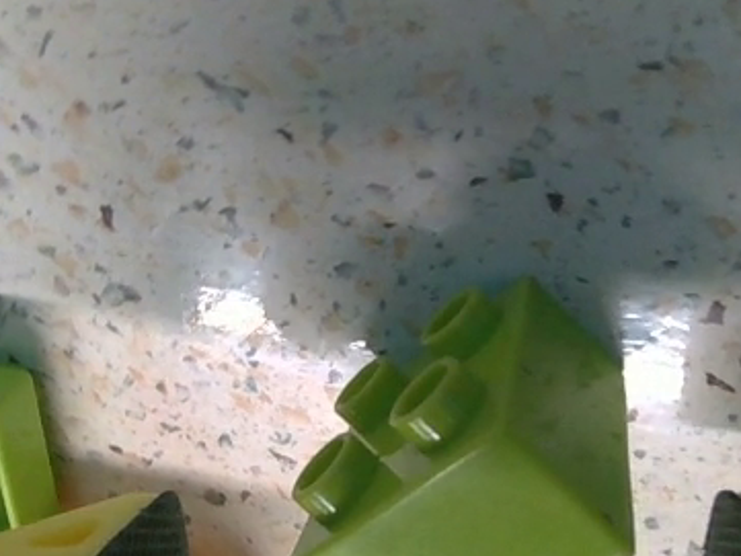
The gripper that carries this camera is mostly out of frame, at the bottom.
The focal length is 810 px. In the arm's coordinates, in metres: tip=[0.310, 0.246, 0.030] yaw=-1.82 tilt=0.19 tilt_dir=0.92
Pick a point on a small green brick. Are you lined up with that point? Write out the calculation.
Small green brick: pixel (473, 485)
Going straight down, the gripper lands at: (445, 534)
Offset right in the image ≈ 0.005 m
Offset up in the image ≈ 0.018 m
Image right, in the arm's axes = (cos(yaw), sin(yaw)) = (cos(-1.82), sin(-1.82)) = (-0.247, -0.969)
Image up, in the arm's axes = (-sin(yaw), cos(yaw)) = (0.969, -0.247)
Move = offset right * image right + offset up * image up = 0.005 * (-0.247, -0.969) + 0.018 * (0.969, -0.247) = (0.016, -0.009) m
Goal = tip + move = (0.310, 0.246) + (0.016, -0.009) = (0.326, 0.237) m
Distance to move = sqrt(0.016^2 + (-0.009)^2) = 0.018 m
Lined up (within 0.02 m)? 0.018 < 0.02, so yes
